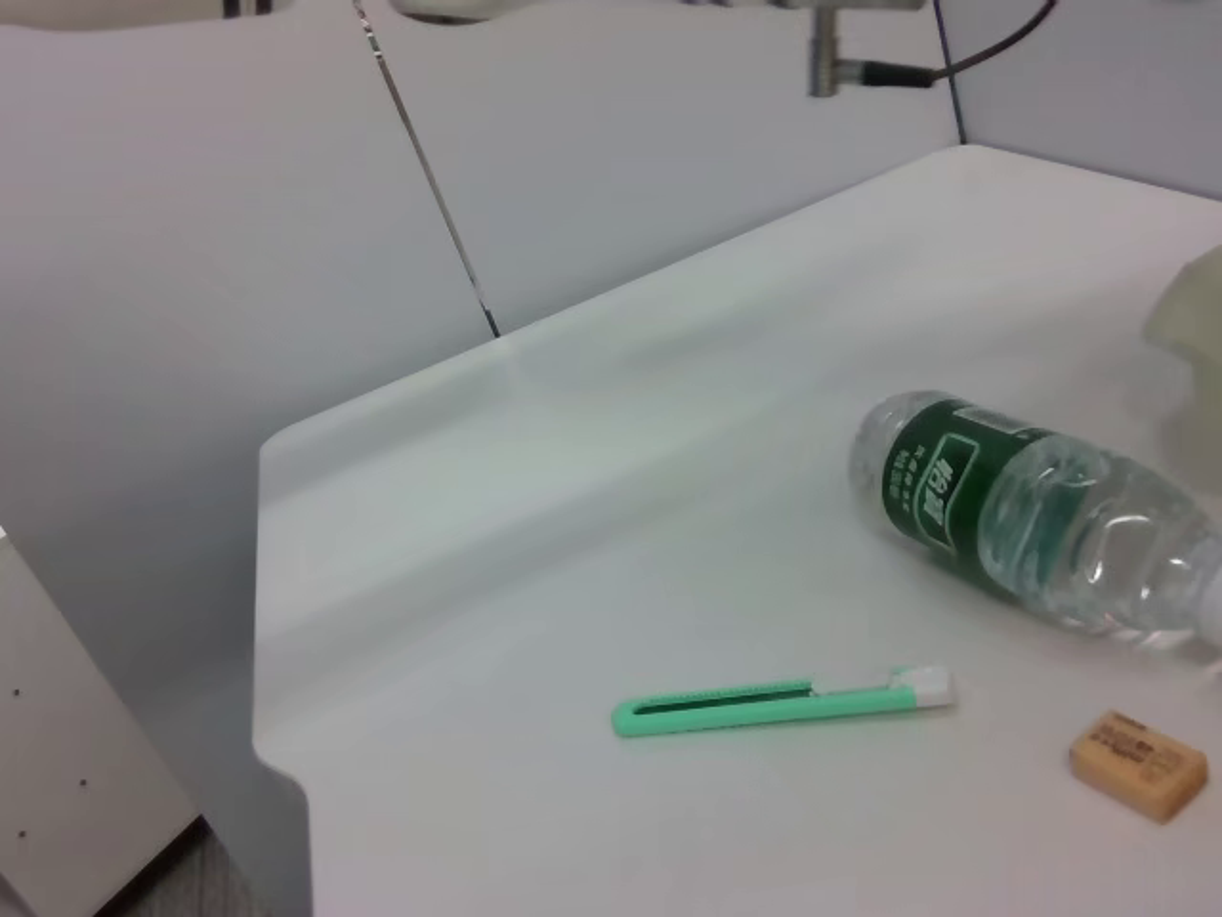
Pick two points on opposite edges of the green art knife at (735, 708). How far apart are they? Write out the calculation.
Actual size: about 12.7 cm
Edge pixels: (611, 722), (951, 686)
Size in the image = sqrt((951 - 611)^2 + (722 - 686)^2) = 342 px
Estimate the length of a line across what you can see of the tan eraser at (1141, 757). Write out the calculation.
Actual size: about 2.4 cm
Edge pixels: (1119, 802), (1155, 730)
Size in the image = sqrt((1155 - 1119)^2 + (802 - 730)^2) = 80 px
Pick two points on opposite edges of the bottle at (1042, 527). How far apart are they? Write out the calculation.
Actual size: about 6.3 cm
Edge pixels: (1015, 603), (1075, 438)
Size in the image = sqrt((1075 - 1015)^2 + (603 - 438)^2) = 176 px
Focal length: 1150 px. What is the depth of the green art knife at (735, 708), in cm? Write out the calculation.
Distance from the camera = focal length * actual size / size in the image = 1150 * 12.7 / 342 = 42.7 cm
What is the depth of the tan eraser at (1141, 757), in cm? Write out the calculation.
Distance from the camera = focal length * actual size / size in the image = 1150 * 2.4 / 80 = 34.5 cm
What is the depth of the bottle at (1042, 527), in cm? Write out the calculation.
Distance from the camera = focal length * actual size / size in the image = 1150 * 6.3 / 176 = 41.2 cm
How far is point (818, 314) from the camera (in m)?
0.728
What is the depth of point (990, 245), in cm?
73.6
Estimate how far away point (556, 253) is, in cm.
88.9
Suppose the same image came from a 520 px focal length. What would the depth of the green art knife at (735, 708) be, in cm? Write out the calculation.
Distance from the camera = focal length * actual size / size in the image = 520 * 12.7 / 342 = 19.3 cm
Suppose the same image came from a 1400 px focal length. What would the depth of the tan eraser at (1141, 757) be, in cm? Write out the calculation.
Distance from the camera = focal length * actual size / size in the image = 1400 * 2.4 / 80 = 42.0 cm
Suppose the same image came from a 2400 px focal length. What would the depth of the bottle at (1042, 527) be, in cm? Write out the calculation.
Distance from the camera = focal length * actual size / size in the image = 2400 * 6.3 / 176 = 85.9 cm
